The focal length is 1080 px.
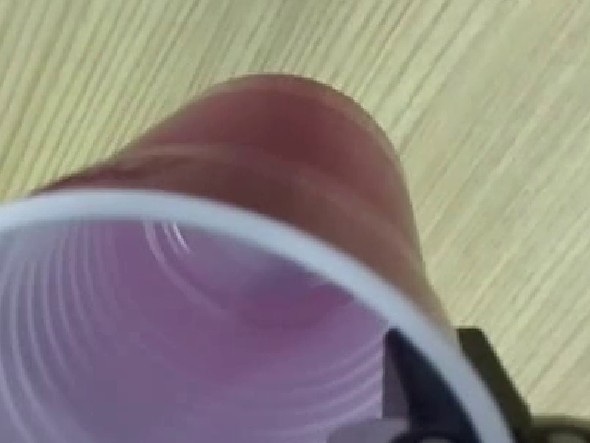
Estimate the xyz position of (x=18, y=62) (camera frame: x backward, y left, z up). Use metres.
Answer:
(-0.363, 0.093, 0.053)

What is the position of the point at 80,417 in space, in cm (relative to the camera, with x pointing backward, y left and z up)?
(-19.7, 4.0, -3.6)

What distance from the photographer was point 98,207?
122 millimetres

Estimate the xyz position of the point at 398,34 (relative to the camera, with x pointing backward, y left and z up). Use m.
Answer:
(-0.323, -0.030, 0.055)

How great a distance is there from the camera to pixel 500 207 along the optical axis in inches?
13.45

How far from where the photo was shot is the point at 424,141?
1.107 feet

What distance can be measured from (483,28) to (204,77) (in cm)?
8.9

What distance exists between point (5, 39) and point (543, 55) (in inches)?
6.85

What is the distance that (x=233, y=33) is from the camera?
1.106 ft

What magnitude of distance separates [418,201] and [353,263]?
22.7 centimetres

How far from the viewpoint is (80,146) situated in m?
0.373

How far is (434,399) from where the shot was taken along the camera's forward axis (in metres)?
0.136

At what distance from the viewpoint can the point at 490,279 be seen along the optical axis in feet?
1.165

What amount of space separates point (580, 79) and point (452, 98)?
3.7cm

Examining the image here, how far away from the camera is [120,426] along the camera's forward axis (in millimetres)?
203

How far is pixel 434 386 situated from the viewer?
0.137 metres
